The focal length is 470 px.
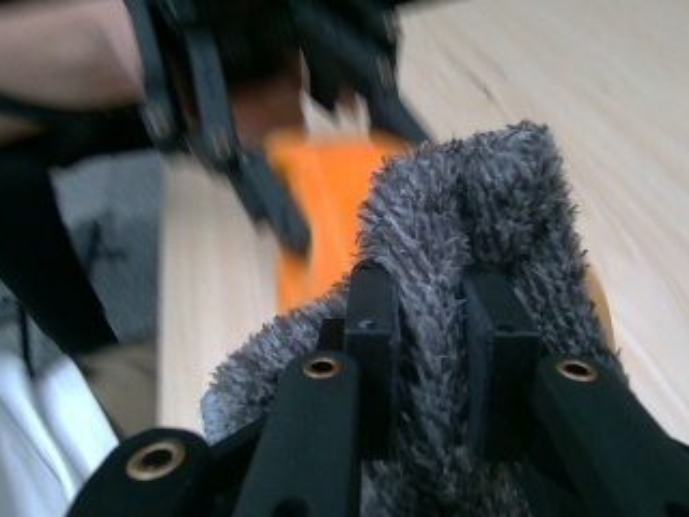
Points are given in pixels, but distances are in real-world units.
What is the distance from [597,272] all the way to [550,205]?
0.186 meters

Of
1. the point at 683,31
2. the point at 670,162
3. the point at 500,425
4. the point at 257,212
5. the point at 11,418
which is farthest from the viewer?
the point at 683,31

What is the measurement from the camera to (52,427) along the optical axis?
32.1 centimetres

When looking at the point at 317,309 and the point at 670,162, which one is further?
the point at 670,162

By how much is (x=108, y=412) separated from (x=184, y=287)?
115 millimetres

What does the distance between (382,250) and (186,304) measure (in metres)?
0.222

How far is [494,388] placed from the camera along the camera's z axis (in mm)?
69

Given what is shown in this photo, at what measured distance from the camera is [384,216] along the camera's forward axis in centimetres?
8.6

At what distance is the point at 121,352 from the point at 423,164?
36.9 cm

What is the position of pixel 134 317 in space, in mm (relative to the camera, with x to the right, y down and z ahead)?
(-514, 146, 1183)

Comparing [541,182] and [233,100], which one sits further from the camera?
[233,100]

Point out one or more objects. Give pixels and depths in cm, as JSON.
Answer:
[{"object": "grey cloth", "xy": [479, 216], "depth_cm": 8.3}, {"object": "orange toy", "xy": [334, 205], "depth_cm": 12.5}]

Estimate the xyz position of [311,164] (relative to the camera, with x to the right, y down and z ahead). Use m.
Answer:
(-0.010, -0.028, 0.139)

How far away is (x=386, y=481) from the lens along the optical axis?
3.04 inches

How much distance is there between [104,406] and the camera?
0.335 meters

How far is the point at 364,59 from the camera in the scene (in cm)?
17.5

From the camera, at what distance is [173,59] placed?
180 millimetres

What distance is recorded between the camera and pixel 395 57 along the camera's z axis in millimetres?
182
